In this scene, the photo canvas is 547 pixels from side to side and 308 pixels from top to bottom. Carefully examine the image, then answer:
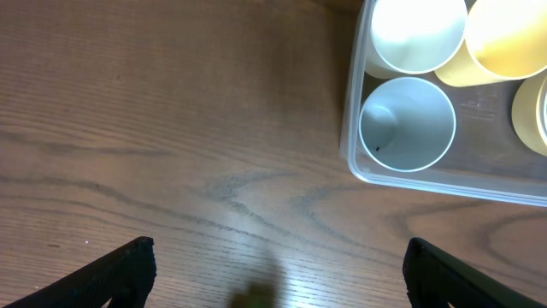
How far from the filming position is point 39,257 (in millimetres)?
327

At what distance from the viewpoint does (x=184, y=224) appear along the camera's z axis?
1.049 ft

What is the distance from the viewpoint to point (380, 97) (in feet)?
0.920

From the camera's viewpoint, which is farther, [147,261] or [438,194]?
[438,194]

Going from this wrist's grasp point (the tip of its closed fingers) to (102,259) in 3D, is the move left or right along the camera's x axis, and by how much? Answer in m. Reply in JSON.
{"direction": "left", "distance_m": 0.046}

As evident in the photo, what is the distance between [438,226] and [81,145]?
16.49 inches

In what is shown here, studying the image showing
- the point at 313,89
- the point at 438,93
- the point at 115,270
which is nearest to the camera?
the point at 115,270

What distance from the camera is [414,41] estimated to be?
254 millimetres

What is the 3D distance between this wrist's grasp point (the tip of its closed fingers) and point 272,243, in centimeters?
23.3

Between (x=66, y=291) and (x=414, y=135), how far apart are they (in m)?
0.282

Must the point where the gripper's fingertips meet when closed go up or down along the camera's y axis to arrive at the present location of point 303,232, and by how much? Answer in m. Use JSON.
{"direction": "down", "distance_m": 0.055}

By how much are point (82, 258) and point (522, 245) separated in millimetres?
508

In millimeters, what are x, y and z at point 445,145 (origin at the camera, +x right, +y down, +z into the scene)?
(137, -8, 222)

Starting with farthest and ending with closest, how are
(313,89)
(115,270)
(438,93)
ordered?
(313,89), (438,93), (115,270)

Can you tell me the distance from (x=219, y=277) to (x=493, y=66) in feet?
1.172

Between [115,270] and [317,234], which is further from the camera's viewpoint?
[317,234]

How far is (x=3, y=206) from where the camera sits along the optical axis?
325 millimetres

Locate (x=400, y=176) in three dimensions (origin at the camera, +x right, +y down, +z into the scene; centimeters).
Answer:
(10.4, 1.8, 23.0)

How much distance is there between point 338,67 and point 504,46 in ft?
0.489

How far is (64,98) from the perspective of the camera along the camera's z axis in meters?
0.315

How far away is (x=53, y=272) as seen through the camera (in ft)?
1.075

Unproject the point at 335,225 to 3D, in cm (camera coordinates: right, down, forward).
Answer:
(6.8, 8.0, 31.5)

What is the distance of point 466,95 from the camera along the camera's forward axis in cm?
30.0

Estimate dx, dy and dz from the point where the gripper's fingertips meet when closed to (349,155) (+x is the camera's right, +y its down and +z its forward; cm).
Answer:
(6.0, -3.3, 12.3)

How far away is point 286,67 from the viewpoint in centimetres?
30.6

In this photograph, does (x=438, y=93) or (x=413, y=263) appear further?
(x=438, y=93)

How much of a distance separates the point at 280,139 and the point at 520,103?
0.252m
